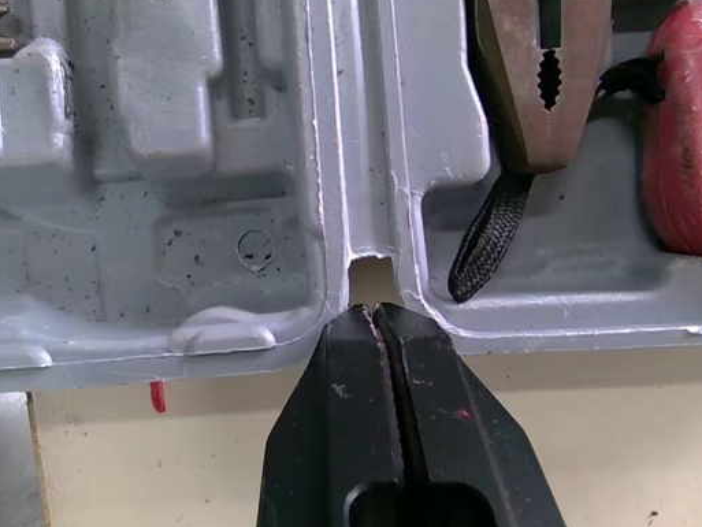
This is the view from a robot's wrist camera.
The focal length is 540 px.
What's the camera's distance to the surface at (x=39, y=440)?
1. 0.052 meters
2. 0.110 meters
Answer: 2. 0.110 meters
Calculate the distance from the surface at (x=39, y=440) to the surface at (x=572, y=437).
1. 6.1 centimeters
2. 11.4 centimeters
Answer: 2. 11.4 centimeters
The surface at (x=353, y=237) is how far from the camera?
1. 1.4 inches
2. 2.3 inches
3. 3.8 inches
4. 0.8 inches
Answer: 3. 3.8 inches
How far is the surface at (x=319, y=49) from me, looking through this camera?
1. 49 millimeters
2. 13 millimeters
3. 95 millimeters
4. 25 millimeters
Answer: 3. 95 millimeters
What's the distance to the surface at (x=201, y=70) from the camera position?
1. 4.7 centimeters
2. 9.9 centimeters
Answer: 2. 9.9 centimeters
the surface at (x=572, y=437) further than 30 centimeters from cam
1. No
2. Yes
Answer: 1. No
